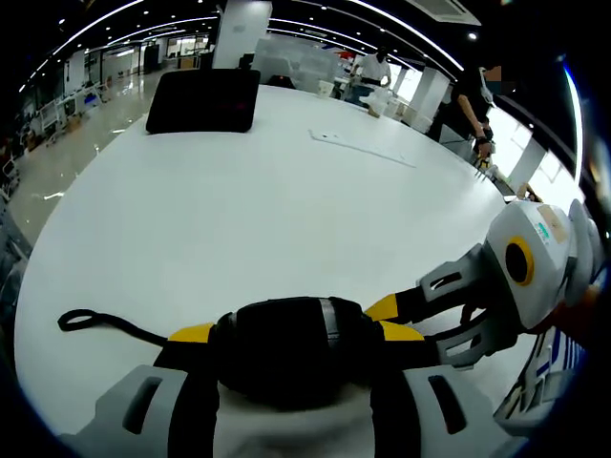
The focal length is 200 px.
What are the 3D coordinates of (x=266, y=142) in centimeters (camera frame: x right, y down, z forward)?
(-6.0, -16.3, 33.5)

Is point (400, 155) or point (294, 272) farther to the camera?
point (400, 155)

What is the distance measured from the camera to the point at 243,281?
16.7 cm

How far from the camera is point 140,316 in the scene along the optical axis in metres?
0.118

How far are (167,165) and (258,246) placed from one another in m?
0.198

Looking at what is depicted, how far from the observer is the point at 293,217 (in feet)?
0.756

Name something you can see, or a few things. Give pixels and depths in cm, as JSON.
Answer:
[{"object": "tape measure", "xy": [286, 347], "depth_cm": 6.9}]

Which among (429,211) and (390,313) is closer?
(390,313)

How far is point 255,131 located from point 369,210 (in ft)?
0.881

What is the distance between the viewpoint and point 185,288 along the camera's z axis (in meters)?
0.148

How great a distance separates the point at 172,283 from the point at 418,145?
35.67 inches

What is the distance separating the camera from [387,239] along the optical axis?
0.801 ft

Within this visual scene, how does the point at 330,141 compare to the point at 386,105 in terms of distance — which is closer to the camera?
the point at 330,141

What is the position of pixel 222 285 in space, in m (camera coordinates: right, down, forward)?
(-0.066, 0.046, 0.160)

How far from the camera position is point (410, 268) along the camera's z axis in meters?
0.223

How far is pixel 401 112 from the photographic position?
458.6 cm

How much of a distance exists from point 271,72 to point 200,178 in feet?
3.064

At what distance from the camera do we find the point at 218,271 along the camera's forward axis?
6.57 inches
